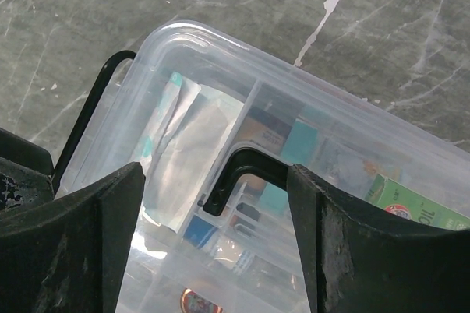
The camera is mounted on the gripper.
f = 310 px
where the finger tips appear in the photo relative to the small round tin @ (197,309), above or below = Above.
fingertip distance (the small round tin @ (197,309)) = 0.214 m.
